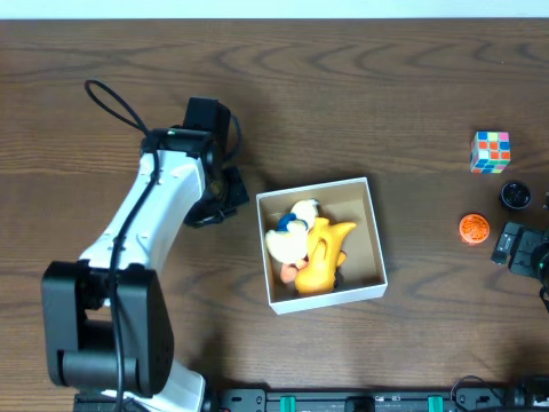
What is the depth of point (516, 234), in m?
0.74
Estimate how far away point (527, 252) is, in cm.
72.3
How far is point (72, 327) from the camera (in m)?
0.44
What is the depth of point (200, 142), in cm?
60.2
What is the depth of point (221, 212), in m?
0.77
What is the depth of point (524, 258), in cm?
72.5
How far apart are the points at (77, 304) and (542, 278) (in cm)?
55.0
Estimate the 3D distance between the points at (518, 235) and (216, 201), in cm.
42.8
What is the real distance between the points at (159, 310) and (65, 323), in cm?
7.5
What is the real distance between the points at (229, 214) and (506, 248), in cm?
40.9
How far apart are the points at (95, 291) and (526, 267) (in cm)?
55.0
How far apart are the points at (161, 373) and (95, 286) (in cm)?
10.0
